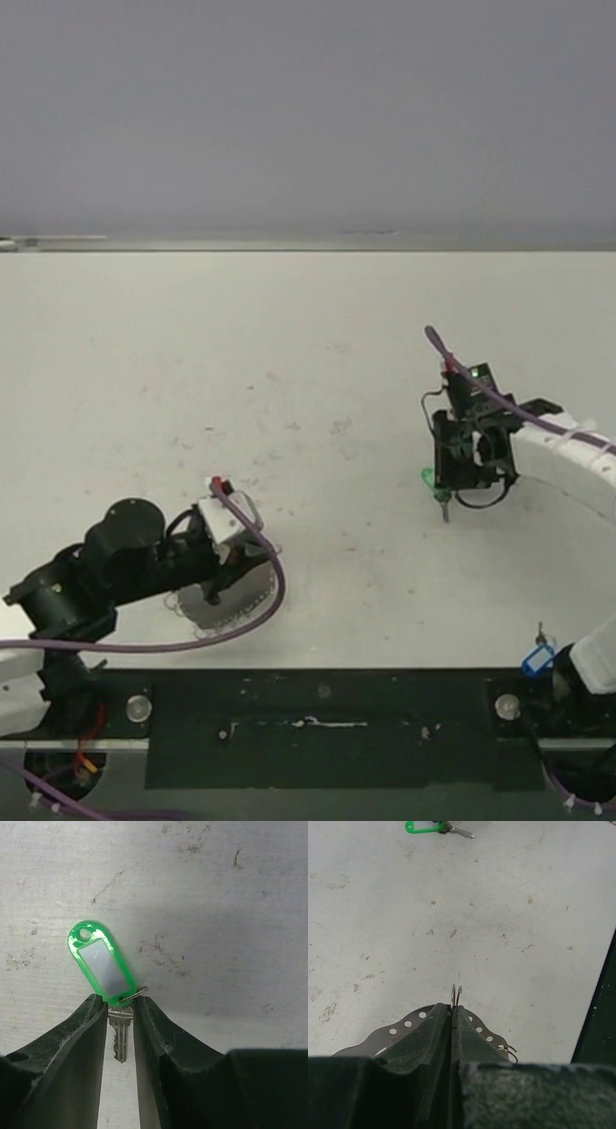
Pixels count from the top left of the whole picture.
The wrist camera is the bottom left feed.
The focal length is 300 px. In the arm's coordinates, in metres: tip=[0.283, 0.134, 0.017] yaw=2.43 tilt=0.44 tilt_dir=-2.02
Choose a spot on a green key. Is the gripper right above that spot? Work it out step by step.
Green key: at (101, 960)
Going straight down, the gripper lands at: (121, 987)
Offset right in the image: about -0.010 m
Offset up in the image: about 0.014 m
Image right, in the arm's axes = (cos(yaw), sin(yaw)) = (cos(2.43), sin(2.43)) = (-0.757, 0.653)
Image up, in the arm's axes = (-sin(yaw), cos(yaw)) = (-0.653, -0.757)
Move = offset right * image right + offset up * image up = -0.010 * (-0.757, 0.653) + 0.014 * (-0.653, -0.757) = (-0.002, -0.017) m
New position = tip + move = (0.283, 0.134) + (-0.002, -0.017) = (0.281, 0.117) m
Distance to move = sqrt((-0.002)^2 + (-0.017)^2) = 0.017 m
Lined up (within 0.02 m)? 0.017 < 0.02, so yes
